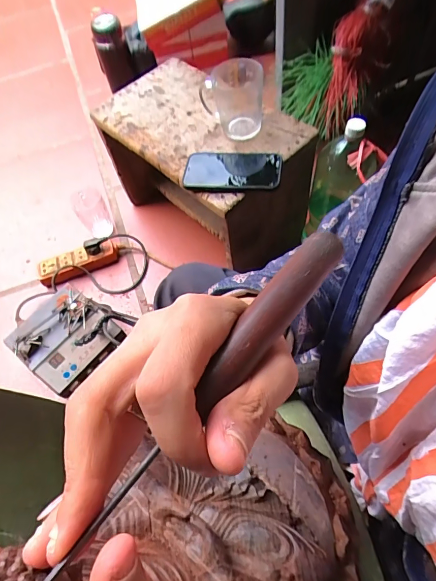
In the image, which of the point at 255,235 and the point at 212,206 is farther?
the point at 255,235

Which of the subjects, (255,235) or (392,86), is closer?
(255,235)

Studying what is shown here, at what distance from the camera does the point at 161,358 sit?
12.9 cm

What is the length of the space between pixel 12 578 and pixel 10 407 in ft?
0.821

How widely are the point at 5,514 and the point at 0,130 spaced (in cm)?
114.6

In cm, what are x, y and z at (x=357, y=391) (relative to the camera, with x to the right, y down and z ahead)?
(11.5, 8.3, 30.9)

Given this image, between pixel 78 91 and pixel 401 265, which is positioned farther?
pixel 78 91

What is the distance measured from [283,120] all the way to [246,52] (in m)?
0.674

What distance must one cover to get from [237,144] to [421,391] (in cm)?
52.8

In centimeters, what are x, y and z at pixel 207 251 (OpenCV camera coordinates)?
(-2.7, -9.8, 93.3)

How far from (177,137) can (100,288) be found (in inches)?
15.78

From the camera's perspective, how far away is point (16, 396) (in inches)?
13.52

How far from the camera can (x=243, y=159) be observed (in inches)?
26.36

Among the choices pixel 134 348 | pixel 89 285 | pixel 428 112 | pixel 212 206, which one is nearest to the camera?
pixel 134 348

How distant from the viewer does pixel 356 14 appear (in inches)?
29.92

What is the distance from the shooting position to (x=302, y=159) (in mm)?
667

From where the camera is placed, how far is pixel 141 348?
5.98 inches

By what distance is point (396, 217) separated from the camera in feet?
0.794

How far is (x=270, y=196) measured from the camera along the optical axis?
65.5 cm

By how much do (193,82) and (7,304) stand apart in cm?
63.1

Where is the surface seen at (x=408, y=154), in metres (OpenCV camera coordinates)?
(0.116, -0.083, 0.229)

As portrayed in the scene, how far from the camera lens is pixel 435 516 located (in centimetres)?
24.1

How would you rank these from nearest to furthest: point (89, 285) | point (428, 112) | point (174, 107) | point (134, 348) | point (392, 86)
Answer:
1. point (134, 348)
2. point (428, 112)
3. point (174, 107)
4. point (89, 285)
5. point (392, 86)
